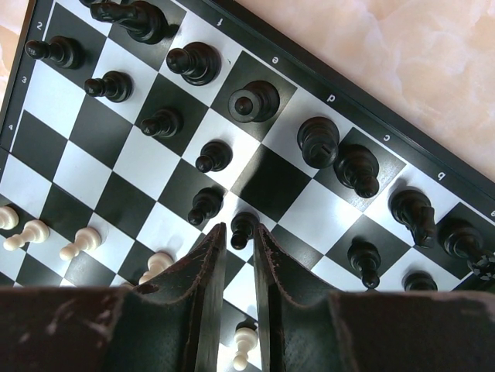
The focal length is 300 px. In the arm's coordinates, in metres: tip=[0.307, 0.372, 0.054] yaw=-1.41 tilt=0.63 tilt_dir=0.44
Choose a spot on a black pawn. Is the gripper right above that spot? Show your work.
Black pawn: at (244, 225)
Spot straight below the gripper: (240, 229)
Offset right in the picture ≈ 0.001 m
Offset up in the picture ≈ 0.000 m
Picture right, in the arm's axes = (cos(yaw), sin(yaw)) = (cos(-1.41), sin(-1.41)) = (0.160, -0.987)
Picture up, in the arm's axes = (-sin(yaw), cos(yaw)) = (0.987, 0.160)
Move = offset right × picture right + offset up × picture up = 0.001 × (0.160, -0.987) + 0.000 × (0.987, 0.160) = (0.000, -0.001) m
Target = tip + move = (0.307, 0.372) + (0.000, -0.001) = (0.307, 0.371) m
Distance to move = √(0.000² + (-0.001)²) = 0.001 m
Lined up (within 0.02 m)? 0.001 < 0.02, so yes
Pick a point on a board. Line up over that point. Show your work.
Board: at (263, 182)
Spot straight below the gripper: (240, 229)
Offset right in the picture ≈ 0.008 m
Offset up in the picture ≈ 0.020 m
Picture right, in the arm's axes = (cos(yaw), sin(yaw)) = (cos(-1.41), sin(-1.41)) = (0.160, -0.987)
Picture up, in the arm's axes = (-sin(yaw), cos(yaw)) = (0.987, 0.160)
Move = offset right × picture right + offset up × picture up = 0.008 × (0.160, -0.987) + 0.020 × (0.987, 0.160) = (0.021, -0.005) m
Target = tip + move = (0.307, 0.372) + (0.021, -0.005) = (0.328, 0.367) m
Distance to move = √(0.021² + (-0.005)²) = 0.022 m
Lined up to begin with (within 0.02 m)? 0.022 ≥ 0.02, so no
